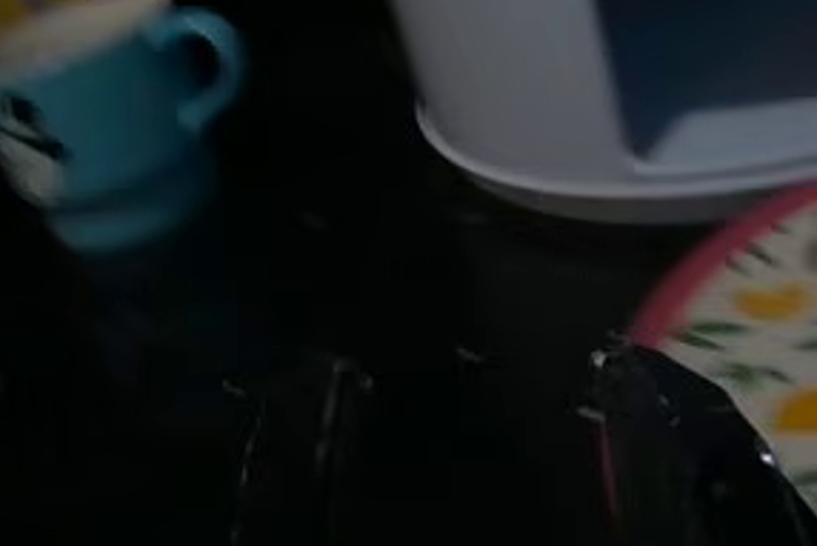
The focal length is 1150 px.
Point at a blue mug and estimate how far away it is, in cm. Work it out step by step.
Pixel: (89, 98)
Endpoints: (4, 171), (242, 52)
Span in pixels = sqrt((242 - 4)^2 + (171 - 52)^2) = 266 px
Real span ≈ 11.1 cm
Depth = focal length * real span / span in pixels = 1150 * 11.1 / 266 = 48.0 cm
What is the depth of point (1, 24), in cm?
53.0
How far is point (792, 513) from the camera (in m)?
0.079
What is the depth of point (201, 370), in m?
0.364
